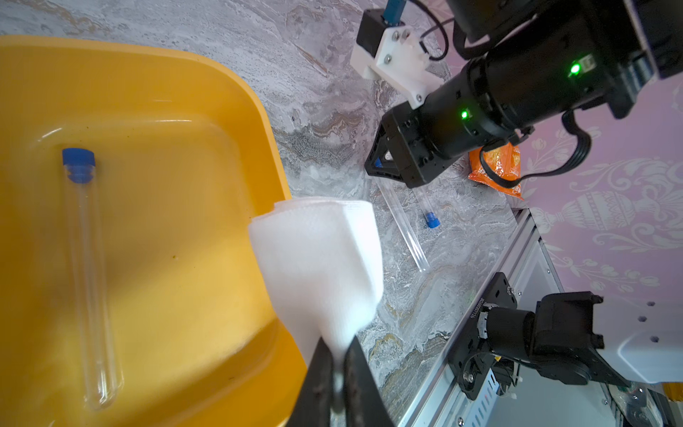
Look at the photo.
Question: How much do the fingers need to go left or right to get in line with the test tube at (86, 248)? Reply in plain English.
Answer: About 173 millimetres left, I think.

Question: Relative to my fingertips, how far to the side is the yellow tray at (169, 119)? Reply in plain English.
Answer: 143 millimetres left.

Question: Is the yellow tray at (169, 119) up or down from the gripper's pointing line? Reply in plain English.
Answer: You'd move up.

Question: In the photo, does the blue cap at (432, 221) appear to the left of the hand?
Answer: No.

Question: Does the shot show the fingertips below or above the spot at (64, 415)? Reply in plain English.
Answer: The fingertips appear above the spot at (64, 415) in the shot.

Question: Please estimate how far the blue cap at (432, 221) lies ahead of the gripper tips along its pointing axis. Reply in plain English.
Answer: 245 millimetres in the pointing direction.

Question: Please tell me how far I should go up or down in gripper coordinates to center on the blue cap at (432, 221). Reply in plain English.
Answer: It's 85 millimetres down.

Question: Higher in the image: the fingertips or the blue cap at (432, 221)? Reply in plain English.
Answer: The blue cap at (432, 221) is higher in the image.

